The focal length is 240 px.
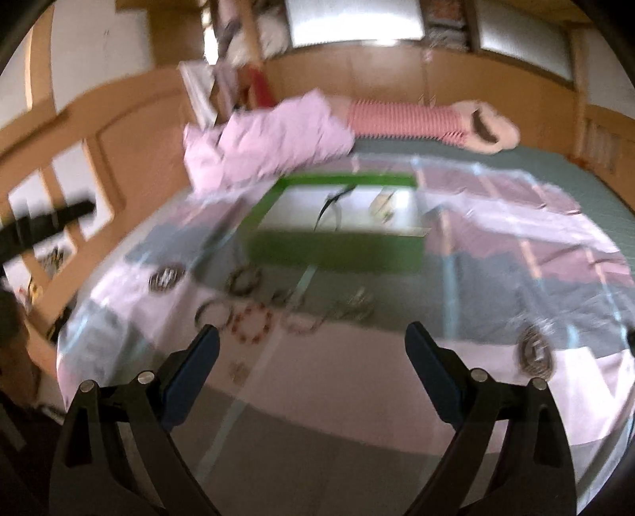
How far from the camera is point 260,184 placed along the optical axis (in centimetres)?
66.5

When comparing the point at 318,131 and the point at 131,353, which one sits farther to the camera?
the point at 318,131

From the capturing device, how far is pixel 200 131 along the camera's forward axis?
68.5 centimetres

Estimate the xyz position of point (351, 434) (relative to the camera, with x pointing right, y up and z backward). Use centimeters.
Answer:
(3.6, -16.6, -18.5)

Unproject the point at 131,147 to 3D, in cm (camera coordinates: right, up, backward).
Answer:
(-50.8, 31.0, -48.6)

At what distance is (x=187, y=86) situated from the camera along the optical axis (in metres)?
0.613

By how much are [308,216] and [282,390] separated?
0.340m

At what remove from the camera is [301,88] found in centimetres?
109.5

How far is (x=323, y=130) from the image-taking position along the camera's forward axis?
70.5 centimetres

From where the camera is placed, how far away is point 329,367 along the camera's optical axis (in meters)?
0.248

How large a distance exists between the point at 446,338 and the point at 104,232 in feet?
2.415

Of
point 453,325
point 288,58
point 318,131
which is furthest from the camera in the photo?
point 288,58

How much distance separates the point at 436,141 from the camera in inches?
33.57

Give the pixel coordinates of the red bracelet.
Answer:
(252, 320)

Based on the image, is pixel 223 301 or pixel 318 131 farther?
pixel 318 131

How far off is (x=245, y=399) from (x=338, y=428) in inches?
4.07

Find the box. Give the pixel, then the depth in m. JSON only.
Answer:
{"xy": [337, 246], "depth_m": 0.333}

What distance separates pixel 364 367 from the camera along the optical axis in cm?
24.0

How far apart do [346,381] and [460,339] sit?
14.1cm
